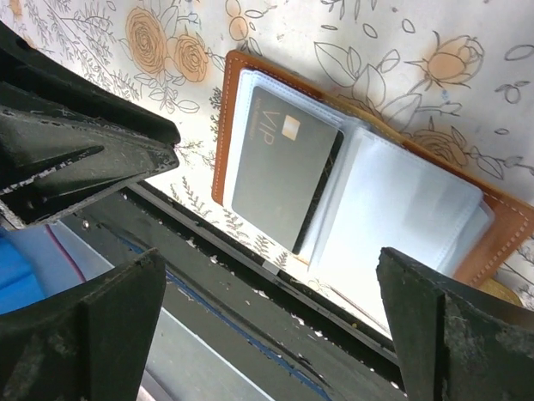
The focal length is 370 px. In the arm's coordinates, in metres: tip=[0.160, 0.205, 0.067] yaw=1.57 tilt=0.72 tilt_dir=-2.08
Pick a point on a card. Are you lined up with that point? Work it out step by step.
Card: pixel (291, 145)
Where the gripper would land if lowered vertically: (335, 203)
Gap right in the picture ≈ -0.028 m
Gap up in the picture ≈ 0.024 m
Picture right, in the arm's axes = (cos(yaw), sin(yaw)) = (cos(1.57), sin(1.57)) = (0.001, 1.000)
Picture up, in the arm's axes = (-sin(yaw), cos(yaw)) = (-1.000, 0.001)
Move = gap right × picture right + gap up × picture up = -0.028 × (0.001, 1.000) + 0.024 × (-1.000, 0.001) = (-0.024, -0.028) m
New position = tip + move = (0.160, 0.205) + (-0.024, -0.028) = (0.136, 0.177) m
Length of the move = √((-0.024)² + (-0.028)²) = 0.037 m
Lined up (within 0.02 m)? 0.037 ≥ 0.02, so no
